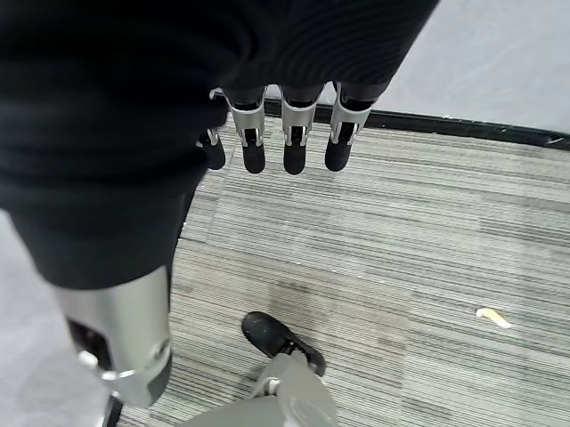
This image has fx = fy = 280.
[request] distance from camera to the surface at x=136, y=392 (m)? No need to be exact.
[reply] 0.08 metres
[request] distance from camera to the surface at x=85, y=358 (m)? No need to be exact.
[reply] 0.07 metres
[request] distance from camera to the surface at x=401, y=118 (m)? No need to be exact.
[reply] 0.65 metres
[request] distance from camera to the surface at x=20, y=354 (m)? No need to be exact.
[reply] 0.37 metres
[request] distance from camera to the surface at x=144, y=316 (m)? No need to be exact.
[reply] 0.07 metres
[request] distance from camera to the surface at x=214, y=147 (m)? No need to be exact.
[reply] 0.16 metres
